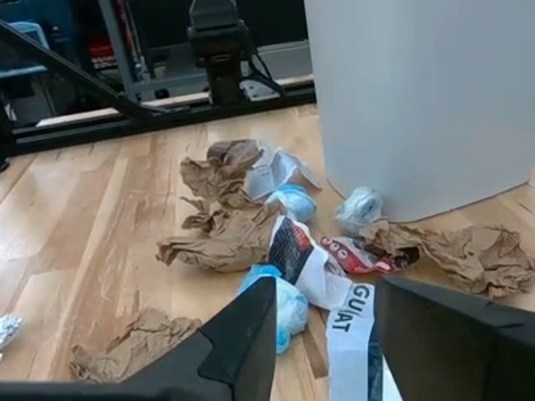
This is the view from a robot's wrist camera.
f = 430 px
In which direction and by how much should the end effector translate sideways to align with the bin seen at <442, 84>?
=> Right 109 mm.
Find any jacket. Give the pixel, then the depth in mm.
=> I can't spot any jacket.
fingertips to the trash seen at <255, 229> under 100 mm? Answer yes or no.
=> No.
